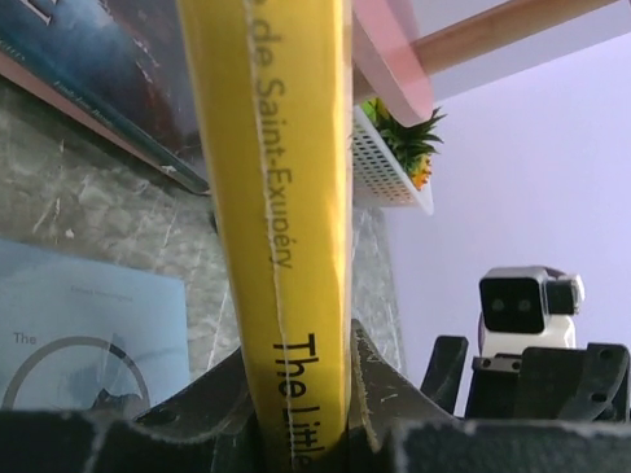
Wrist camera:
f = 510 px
Give the 3D distance separating the spot at pixel (96,232) and the spot at pixel (557,379). Answer in mm.
295
Depth reading at the spot at pixel (96,232) (mm)?
327
What's the distance to the spot at pixel (494,417) from the camera position (mm)?
305
How far from the camera would you say the spot at pixel (557,379) is (mm)?
283
Out of the spot at pixel (75,353) and the spot at pixel (575,58), which is closer in?
spot at pixel (75,353)
Need depth of the spot at pixel (45,4) from the camera. Answer in mm.
276
